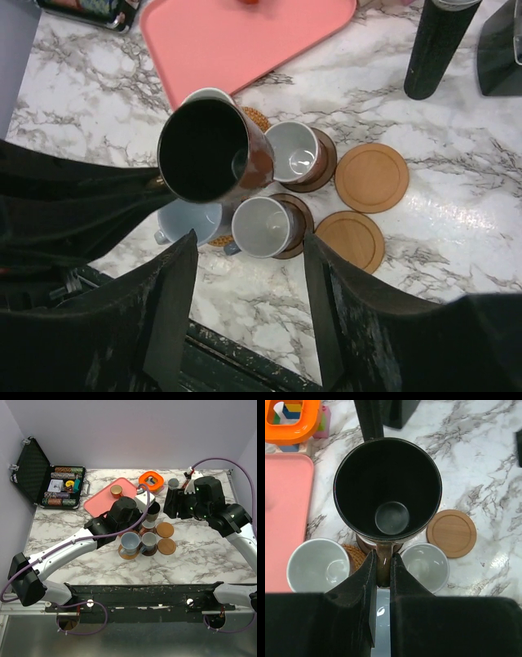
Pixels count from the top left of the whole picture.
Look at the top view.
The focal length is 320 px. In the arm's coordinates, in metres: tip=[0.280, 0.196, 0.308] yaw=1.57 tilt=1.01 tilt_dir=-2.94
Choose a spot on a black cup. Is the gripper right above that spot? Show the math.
Black cup: at (208, 151)
Where the gripper would land: (328, 234)
Error right in the image ≈ -0.064 m
Error up in the image ≈ 0.067 m
Image right, in the arm's axes = (cos(yaw), sin(yaw)) = (cos(1.57), sin(1.57)) = (0.001, 1.000)
Image up, in the arm's axes = (-sin(yaw), cos(yaw)) = (-1.000, 0.001)
Move = error right × image right + error up × image up = -0.064 × (0.001, 1.000) + 0.067 × (-1.000, 0.001) = (-0.067, -0.064) m
Goal = tip + move = (0.280, 0.196) + (-0.067, -0.064) = (0.213, 0.132) m
Distance to move = √((-0.067)² + (-0.064)²) = 0.093 m
Lined up (within 0.02 m)? 0.093 ≥ 0.02, so no
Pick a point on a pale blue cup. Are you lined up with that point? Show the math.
Pale blue cup: at (189, 220)
Where the gripper would land: (328, 234)
Error right in the image ≈ -0.171 m
Error up in the image ≈ 0.021 m
Image right, in the arm's axes = (cos(yaw), sin(yaw)) = (cos(1.57), sin(1.57)) = (0.001, 1.000)
Image up, in the arm's axes = (-sin(yaw), cos(yaw)) = (-1.000, 0.001)
Move = error right × image right + error up × image up = -0.171 × (0.001, 1.000) + 0.021 × (-1.000, 0.001) = (-0.021, -0.171) m
Goal = tip + move = (0.280, 0.196) + (-0.021, -0.171) = (0.259, 0.025) m
Distance to move = √((-0.021)² + (-0.171)²) = 0.172 m
Lined up (within 0.02 m)? 0.172 ≥ 0.02, so no
